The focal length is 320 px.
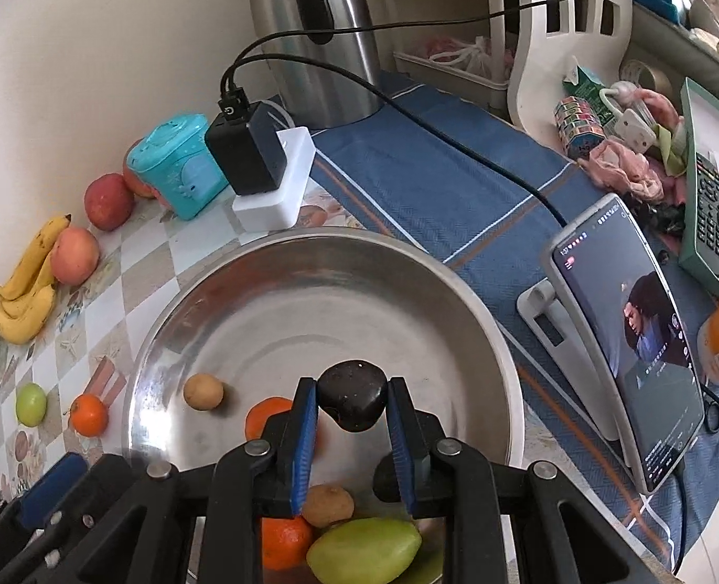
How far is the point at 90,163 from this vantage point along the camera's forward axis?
1.027 feet

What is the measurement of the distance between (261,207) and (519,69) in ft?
0.949

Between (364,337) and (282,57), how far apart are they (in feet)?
0.582

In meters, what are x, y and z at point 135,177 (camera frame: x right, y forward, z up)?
(-0.268, 0.302, 0.142)

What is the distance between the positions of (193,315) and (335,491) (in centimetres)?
14.7

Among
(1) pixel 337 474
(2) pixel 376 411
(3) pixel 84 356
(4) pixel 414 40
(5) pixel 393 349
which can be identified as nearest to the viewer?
(2) pixel 376 411

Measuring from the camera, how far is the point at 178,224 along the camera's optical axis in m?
0.294

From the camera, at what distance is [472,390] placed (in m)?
0.156

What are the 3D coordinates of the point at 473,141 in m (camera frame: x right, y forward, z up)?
(0.112, 0.278, 0.148)

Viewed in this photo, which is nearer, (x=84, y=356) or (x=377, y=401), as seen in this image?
(x=377, y=401)

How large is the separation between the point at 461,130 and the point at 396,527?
33.5 centimetres

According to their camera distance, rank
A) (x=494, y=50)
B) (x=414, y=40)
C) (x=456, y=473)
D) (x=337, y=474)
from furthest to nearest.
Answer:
(x=414, y=40) > (x=494, y=50) > (x=337, y=474) > (x=456, y=473)

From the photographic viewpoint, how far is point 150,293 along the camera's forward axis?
0.249 m

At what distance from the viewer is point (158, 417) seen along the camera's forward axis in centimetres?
17.4

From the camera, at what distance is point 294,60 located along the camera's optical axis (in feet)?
0.488

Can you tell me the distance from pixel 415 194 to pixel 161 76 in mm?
385

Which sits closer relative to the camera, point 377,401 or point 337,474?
point 377,401

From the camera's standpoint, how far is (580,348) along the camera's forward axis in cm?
16.1

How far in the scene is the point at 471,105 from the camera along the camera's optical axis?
1.040 feet

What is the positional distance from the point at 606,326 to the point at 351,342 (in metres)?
0.144

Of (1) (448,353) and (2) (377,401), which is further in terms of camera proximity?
(1) (448,353)

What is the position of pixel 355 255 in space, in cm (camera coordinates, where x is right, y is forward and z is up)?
(-0.2, 19.8, 2.2)

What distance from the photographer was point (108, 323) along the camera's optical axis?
244 mm
